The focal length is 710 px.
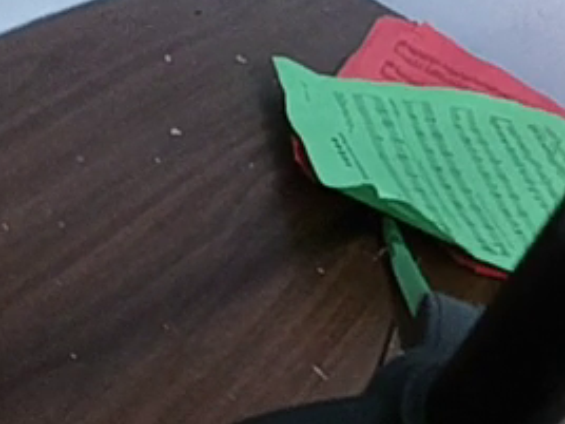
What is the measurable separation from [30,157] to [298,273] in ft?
0.57

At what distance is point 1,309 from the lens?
1.073 feet

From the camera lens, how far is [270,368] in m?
0.34

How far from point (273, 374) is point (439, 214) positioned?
17.2cm

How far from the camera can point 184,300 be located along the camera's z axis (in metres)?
0.36

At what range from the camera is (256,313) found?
36.6cm

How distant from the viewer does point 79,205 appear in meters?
0.39

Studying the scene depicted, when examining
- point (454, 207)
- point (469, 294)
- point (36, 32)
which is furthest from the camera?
point (36, 32)

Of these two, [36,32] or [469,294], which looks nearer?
[469,294]

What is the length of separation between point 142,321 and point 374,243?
0.508 feet

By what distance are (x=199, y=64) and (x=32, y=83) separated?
127mm

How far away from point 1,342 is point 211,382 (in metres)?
0.10

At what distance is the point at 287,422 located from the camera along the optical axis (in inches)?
3.86

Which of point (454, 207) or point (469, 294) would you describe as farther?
point (454, 207)

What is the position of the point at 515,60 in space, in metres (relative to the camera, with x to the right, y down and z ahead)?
(0.239, -0.160, 0.698)

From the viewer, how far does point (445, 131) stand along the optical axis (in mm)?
533

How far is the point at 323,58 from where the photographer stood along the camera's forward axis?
575 millimetres

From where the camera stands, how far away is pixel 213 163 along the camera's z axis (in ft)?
1.45

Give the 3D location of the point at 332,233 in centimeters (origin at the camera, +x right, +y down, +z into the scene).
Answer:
(3.0, 1.3, 42.5)

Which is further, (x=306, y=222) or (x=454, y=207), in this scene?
(x=454, y=207)

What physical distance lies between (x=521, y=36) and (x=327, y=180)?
365 millimetres

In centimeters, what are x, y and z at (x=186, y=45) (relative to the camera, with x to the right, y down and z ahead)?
(-7.6, -12.6, 53.5)

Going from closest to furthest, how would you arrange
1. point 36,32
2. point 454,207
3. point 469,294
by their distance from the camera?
point 469,294 < point 454,207 < point 36,32
